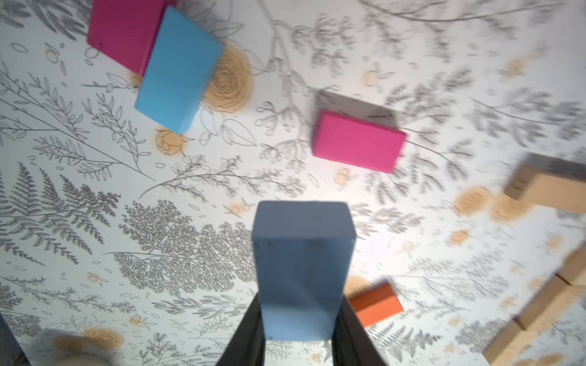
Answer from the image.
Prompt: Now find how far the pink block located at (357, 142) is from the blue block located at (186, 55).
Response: About 11.2 centimeters.

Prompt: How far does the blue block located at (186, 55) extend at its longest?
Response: About 5.7 centimeters.

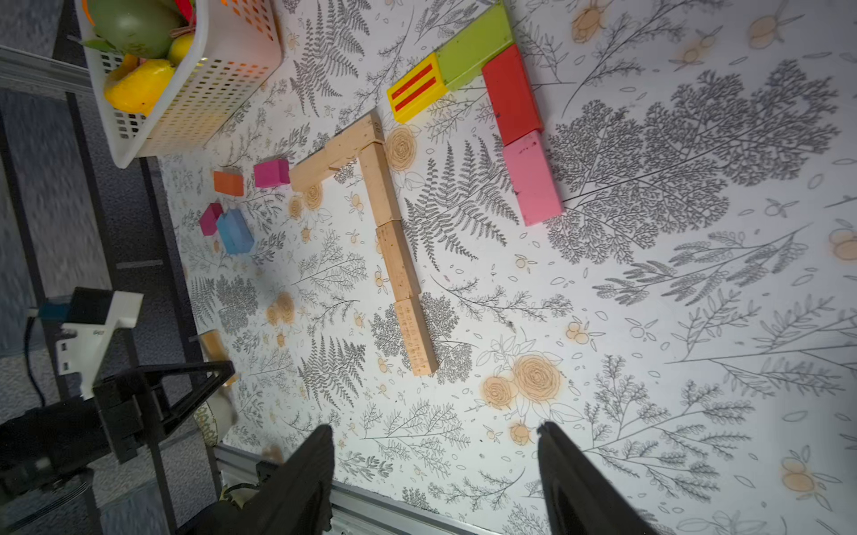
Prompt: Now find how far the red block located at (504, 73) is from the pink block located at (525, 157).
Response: About 6.1 centimeters.

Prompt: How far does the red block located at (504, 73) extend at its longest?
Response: About 6.0 centimeters.

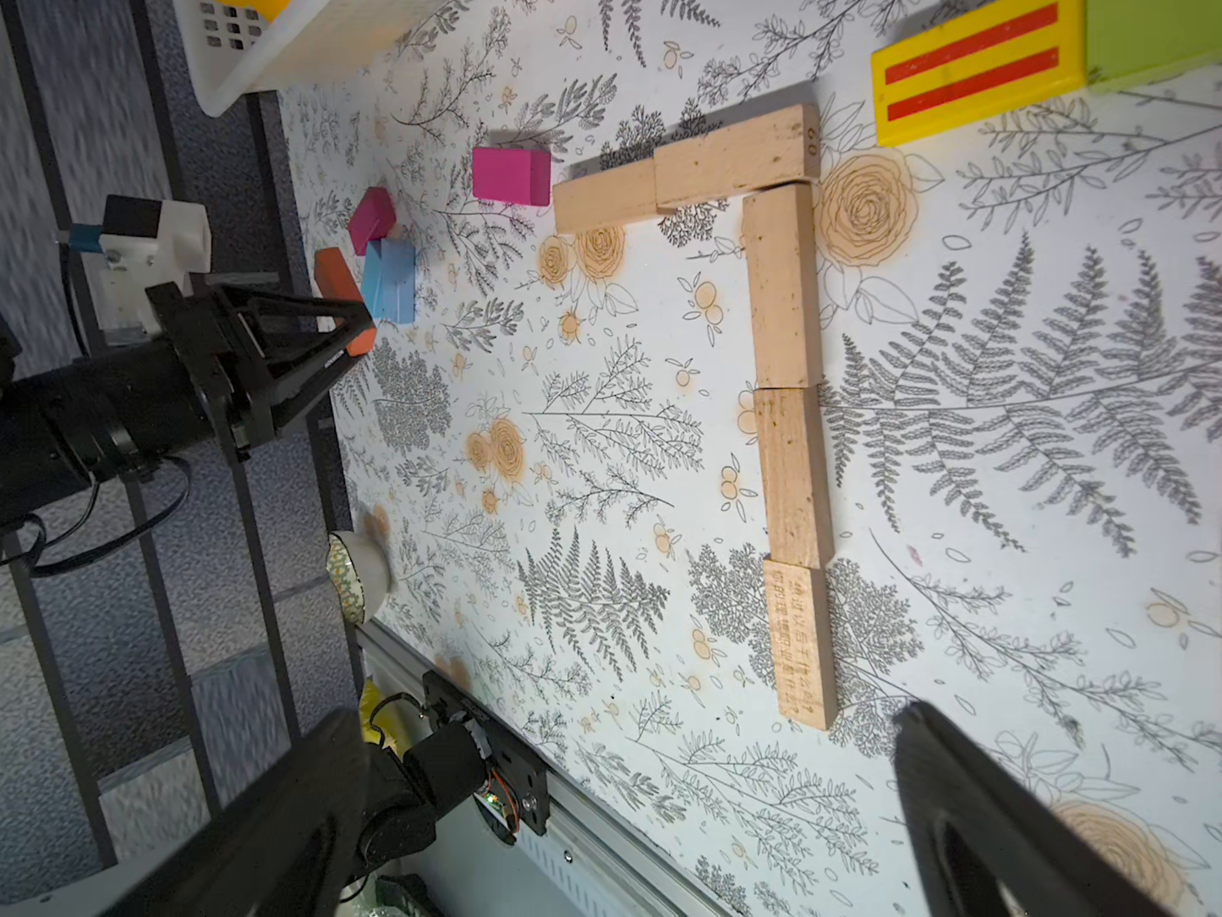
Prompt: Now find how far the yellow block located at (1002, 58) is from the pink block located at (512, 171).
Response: About 24.8 centimeters.

